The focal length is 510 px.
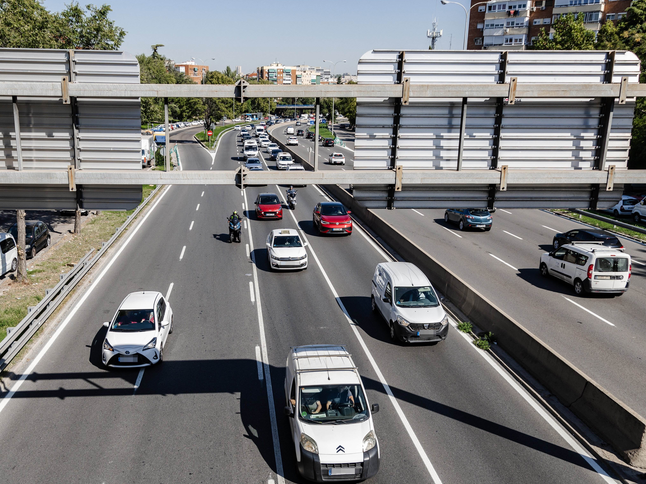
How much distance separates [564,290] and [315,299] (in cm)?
1078

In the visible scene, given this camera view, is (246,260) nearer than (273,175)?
No

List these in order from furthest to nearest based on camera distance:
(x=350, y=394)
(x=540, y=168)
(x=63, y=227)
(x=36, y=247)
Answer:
(x=63, y=227) → (x=36, y=247) → (x=350, y=394) → (x=540, y=168)

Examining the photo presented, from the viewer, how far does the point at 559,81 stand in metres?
8.85

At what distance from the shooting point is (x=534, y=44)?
65.9 metres

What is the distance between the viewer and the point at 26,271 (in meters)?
21.0

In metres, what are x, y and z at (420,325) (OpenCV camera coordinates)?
(2.91, 2.56, 16.08)

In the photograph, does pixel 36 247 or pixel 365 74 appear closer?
pixel 365 74

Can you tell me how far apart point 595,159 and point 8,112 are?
9678mm

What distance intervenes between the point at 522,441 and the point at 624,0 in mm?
89235

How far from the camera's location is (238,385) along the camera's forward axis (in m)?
13.4

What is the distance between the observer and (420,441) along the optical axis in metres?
11.5

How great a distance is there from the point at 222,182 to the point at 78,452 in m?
6.74

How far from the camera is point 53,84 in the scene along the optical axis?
285 inches

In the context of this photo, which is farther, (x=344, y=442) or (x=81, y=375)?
(x=81, y=375)

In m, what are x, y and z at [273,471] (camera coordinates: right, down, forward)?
(-1.01, 4.61, 10.18)

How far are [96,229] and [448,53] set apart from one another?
1065 inches

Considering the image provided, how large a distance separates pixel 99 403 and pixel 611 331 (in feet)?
54.0

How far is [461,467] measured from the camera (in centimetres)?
1063

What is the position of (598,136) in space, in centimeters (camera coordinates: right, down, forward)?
(458, -177, 923)

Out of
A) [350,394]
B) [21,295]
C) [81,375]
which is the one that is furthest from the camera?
[21,295]

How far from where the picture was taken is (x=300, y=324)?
17666 millimetres

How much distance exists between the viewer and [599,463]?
36.5 ft
